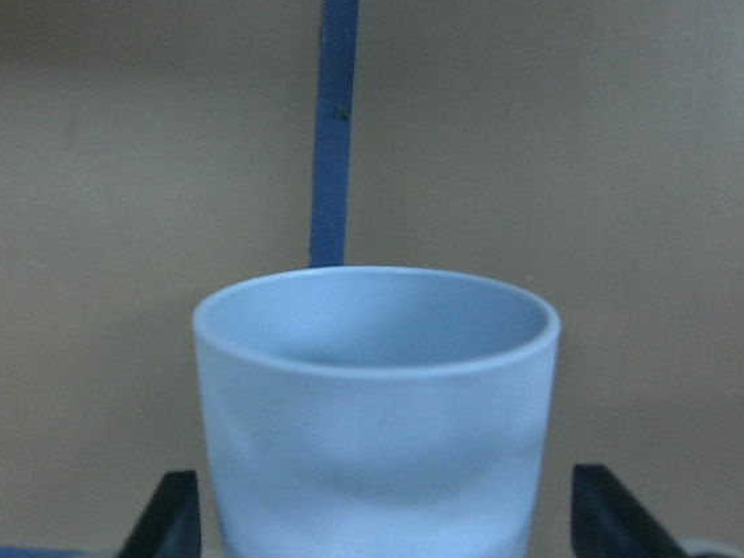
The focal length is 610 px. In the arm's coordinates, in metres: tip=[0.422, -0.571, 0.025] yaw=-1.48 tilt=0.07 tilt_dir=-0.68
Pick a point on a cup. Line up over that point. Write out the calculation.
Cup: pixel (375, 397)
Going straight down, the gripper lands at: (381, 482)
Gap right in the image: about -0.003 m
Gap up in the image: about 0.028 m
Image right, in the arm's axes = (cos(yaw), sin(yaw)) = (cos(-1.48), sin(-1.48)) = (0.091, -0.996)
Image up, in the arm's axes = (-sin(yaw), cos(yaw)) = (0.996, 0.091)
Move = gap right * image right + gap up * image up = -0.003 * (0.091, -0.996) + 0.028 * (0.996, 0.091) = (0.028, 0.006) m
Goal = tip + move = (0.422, -0.571) + (0.028, 0.006) = (0.450, -0.565) m
Distance to move = sqrt(0.028^2 + 0.006^2) = 0.029 m
Lined up already (within 0.02 m)? 0.029 >= 0.02, so no
